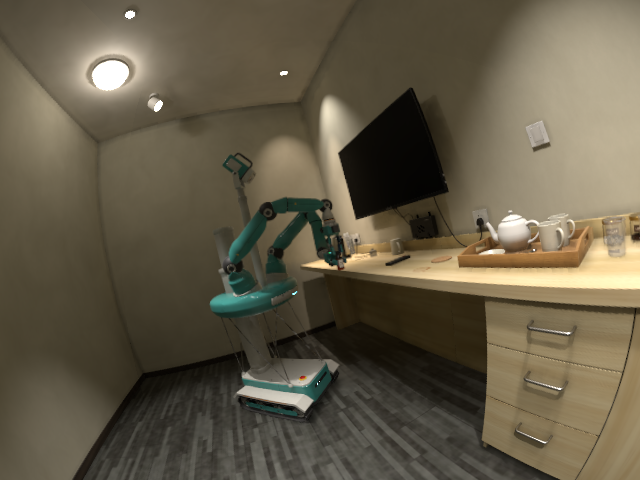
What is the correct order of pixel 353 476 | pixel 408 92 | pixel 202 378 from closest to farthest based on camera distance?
pixel 353 476 → pixel 408 92 → pixel 202 378

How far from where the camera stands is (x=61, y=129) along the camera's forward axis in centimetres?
118.2

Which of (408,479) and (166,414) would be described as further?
(166,414)

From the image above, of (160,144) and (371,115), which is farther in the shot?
(160,144)

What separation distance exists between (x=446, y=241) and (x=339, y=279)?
142.6cm

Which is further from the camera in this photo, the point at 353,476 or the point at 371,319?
the point at 371,319

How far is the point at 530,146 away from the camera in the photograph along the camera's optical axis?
701 mm

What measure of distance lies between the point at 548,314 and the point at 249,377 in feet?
5.208

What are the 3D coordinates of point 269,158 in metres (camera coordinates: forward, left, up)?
(2.552, 0.533, 0.860)

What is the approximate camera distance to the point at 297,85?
2.345 m

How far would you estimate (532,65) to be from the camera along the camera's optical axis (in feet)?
1.800

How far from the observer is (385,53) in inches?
49.61

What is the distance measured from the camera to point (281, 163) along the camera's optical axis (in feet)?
8.499

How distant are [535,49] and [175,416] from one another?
2799 millimetres

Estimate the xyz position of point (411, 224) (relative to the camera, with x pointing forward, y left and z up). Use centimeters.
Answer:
(148.1, -55.9, 9.5)

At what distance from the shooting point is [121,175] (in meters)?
2.018

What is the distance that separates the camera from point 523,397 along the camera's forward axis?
47.7 centimetres

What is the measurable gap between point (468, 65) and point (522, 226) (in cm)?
75.1

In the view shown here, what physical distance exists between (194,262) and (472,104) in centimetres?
247.8

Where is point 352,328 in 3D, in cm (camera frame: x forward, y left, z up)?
(245.6, -33.0, -89.8)

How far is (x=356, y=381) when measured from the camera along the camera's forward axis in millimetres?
1487

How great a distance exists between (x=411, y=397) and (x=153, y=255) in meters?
2.444

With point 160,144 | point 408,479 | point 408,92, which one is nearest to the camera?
point 408,479
